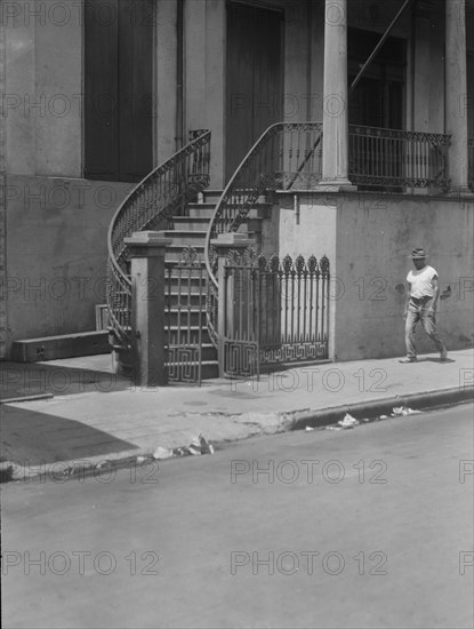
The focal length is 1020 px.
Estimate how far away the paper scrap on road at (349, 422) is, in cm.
1146.1
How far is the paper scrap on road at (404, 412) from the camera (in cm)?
1224.2
